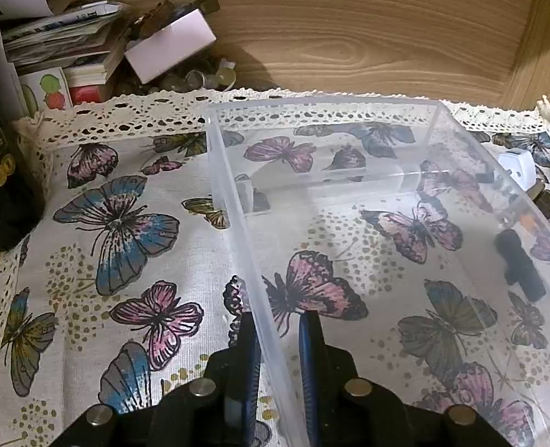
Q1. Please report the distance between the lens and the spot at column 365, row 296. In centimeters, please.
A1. 18.6 centimeters.

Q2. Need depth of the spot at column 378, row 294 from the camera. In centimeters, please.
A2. Roughly 18.7 centimeters.

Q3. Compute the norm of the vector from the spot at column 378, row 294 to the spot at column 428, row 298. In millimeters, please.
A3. They're about 33 millimeters apart.

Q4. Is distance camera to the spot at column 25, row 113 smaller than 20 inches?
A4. yes

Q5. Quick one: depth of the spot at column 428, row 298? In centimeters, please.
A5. Approximately 18.6 centimeters.

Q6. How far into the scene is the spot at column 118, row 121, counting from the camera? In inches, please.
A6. I'd say 9.3 inches.

